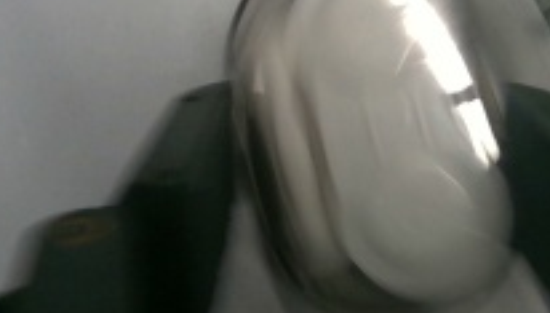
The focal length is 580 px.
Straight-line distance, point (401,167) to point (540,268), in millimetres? Around 26 mm.
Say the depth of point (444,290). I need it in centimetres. The camera is 8 cm from point (444,290).
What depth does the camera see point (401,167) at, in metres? It's roughly 0.08 m from the lens.
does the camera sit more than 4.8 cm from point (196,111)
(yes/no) yes
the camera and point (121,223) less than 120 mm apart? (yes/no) yes
